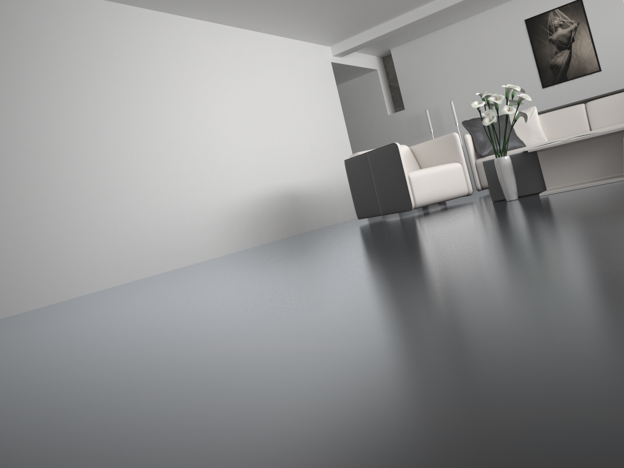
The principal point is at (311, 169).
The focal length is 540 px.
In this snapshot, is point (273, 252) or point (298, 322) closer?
point (298, 322)

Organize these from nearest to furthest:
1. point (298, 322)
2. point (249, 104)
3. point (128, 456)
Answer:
point (128, 456), point (298, 322), point (249, 104)

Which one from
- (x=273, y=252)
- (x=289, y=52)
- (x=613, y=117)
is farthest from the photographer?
(x=289, y=52)

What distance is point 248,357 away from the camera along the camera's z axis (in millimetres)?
1035

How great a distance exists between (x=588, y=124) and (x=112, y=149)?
465 cm

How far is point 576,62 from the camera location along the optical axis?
7.18 meters

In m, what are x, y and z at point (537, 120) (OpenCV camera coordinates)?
(2.42, -0.52, 5.75)

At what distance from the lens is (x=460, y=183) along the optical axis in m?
4.93

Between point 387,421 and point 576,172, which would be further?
point 576,172

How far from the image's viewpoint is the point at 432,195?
15.5ft

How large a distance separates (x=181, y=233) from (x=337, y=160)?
9.61 feet

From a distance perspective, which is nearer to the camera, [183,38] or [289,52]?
[183,38]

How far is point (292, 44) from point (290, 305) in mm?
5936

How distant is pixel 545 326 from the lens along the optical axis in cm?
81

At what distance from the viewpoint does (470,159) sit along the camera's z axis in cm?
559

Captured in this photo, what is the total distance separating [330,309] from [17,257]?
10.6ft

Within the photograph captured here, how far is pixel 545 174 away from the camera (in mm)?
3761

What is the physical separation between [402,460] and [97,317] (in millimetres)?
2116

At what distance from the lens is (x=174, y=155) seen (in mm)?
5080

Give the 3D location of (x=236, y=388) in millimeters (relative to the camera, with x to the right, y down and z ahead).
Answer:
(-121, 348, 853)

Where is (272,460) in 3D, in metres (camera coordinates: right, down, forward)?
(-0.04, 0.31, 0.57)

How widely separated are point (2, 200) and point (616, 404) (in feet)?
13.4

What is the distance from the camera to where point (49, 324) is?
2500 mm
